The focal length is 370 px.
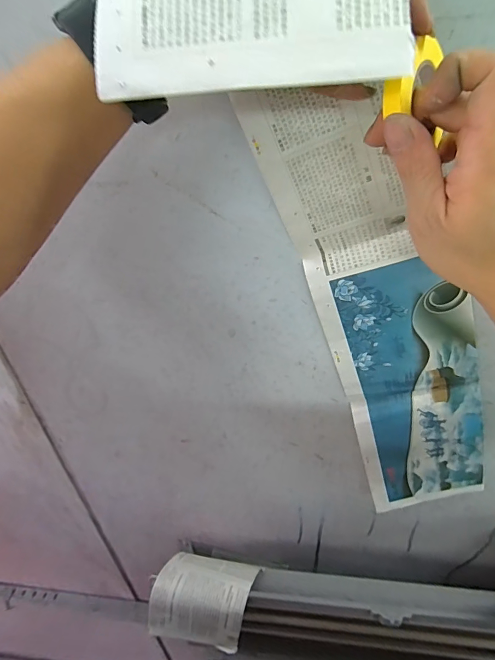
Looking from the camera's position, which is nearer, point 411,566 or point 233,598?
point 233,598

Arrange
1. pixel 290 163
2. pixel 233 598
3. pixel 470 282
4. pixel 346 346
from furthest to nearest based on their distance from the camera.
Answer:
pixel 233 598
pixel 346 346
pixel 290 163
pixel 470 282

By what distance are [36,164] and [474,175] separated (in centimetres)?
21.9

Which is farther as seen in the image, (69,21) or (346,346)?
(346,346)

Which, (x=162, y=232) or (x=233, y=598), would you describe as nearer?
(x=162, y=232)

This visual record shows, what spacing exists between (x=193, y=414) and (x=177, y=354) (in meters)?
0.10

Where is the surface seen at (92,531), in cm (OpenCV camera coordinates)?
(-25.3, 32.9, 70.7)

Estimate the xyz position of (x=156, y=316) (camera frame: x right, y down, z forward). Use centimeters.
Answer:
(-9.2, -1.9, 39.7)

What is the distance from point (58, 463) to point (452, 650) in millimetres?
728

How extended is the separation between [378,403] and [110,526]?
0.52m

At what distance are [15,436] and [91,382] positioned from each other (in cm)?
17.8

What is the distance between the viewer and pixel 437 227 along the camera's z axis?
0.18 m

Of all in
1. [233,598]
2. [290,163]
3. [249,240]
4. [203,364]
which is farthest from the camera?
[233,598]

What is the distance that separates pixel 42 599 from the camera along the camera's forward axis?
2.930 ft

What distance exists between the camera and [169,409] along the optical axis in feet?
1.58

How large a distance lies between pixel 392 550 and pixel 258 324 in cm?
48.2

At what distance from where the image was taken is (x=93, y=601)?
879 millimetres

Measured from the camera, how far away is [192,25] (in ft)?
0.49

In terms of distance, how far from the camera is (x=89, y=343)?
0.43 m

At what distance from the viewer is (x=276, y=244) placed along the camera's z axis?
318 millimetres

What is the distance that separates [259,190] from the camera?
11.49 inches

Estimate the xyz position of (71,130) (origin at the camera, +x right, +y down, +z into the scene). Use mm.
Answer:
(-89, -105, 186)

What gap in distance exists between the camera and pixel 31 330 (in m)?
0.43
